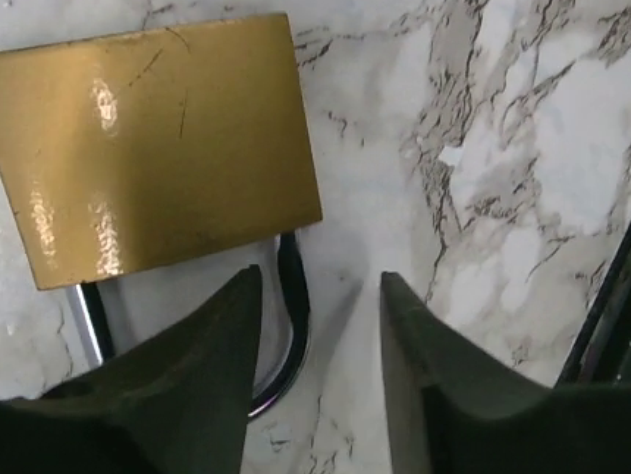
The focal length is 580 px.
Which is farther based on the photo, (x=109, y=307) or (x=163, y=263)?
(x=109, y=307)

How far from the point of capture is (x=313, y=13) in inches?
5.61

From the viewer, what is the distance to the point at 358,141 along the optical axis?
0.504 feet

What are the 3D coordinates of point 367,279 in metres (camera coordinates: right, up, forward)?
(0.015, -0.012, 0.164)

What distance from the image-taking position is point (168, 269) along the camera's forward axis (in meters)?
0.148

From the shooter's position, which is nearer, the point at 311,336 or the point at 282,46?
the point at 282,46

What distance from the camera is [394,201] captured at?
0.161 meters

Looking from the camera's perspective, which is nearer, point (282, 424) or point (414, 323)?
point (414, 323)

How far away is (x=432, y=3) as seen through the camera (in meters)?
0.150

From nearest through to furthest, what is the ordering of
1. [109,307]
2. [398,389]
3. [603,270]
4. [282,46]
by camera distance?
[398,389] → [282,46] → [109,307] → [603,270]

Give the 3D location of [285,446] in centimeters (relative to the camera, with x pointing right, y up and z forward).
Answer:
(-0.9, -6.1, 17.0)

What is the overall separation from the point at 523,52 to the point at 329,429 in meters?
0.124

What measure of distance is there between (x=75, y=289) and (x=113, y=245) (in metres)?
0.030

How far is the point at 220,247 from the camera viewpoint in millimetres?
128

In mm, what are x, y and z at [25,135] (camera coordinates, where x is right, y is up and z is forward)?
(-56, 20, 112)

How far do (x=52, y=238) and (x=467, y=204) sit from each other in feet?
0.360

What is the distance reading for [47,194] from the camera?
11.6 cm

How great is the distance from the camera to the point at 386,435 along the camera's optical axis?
17.8 cm

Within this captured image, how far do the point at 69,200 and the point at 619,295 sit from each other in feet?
0.574

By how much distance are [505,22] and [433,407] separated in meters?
0.127

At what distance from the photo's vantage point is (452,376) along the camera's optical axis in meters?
0.081

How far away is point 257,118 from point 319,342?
71 millimetres

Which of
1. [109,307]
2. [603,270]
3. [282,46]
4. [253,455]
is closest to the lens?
[282,46]
